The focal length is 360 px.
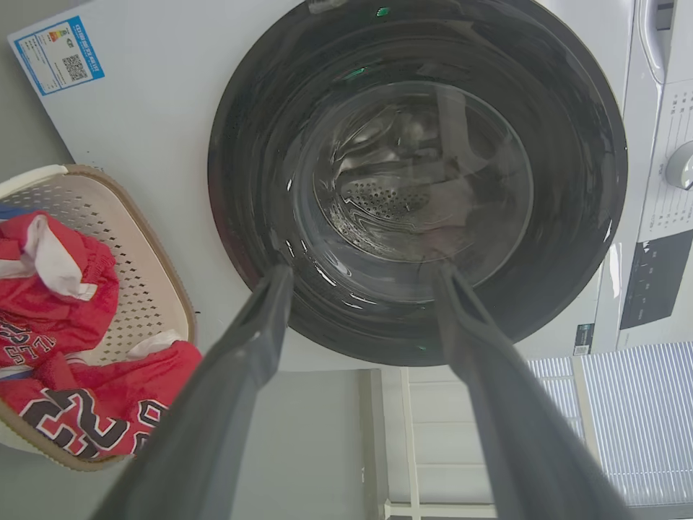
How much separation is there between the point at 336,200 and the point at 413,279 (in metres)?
0.173

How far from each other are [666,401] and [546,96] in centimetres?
204.6

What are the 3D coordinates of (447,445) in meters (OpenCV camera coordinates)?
(0.569, 1.054, 1.972)

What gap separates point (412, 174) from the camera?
1.556 ft

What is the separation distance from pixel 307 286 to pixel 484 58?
0.357m

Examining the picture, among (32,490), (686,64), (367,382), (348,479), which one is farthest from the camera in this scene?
(367,382)

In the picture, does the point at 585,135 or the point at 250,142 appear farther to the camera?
the point at 250,142

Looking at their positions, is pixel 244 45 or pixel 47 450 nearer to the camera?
pixel 47 450

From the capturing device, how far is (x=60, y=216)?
0.451 meters

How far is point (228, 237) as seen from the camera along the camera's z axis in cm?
48.2

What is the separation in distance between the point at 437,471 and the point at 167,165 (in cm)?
211.8

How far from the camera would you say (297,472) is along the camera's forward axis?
111.1cm

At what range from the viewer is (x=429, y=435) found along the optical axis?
6.631 feet

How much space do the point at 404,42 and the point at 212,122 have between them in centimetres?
23.0

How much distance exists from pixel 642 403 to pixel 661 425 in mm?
127

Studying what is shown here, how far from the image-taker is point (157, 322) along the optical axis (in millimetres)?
544

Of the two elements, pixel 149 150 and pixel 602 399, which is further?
pixel 602 399

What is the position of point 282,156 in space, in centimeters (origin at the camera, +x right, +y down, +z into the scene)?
(-7.7, -12.6, 43.4)

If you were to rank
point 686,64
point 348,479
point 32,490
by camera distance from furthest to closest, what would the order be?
point 348,479 → point 32,490 → point 686,64

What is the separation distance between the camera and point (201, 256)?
56.4 cm

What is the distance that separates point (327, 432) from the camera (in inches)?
53.95

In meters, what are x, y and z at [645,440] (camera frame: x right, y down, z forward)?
(1.483, 0.906, 1.601)

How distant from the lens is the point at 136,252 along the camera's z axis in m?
0.495
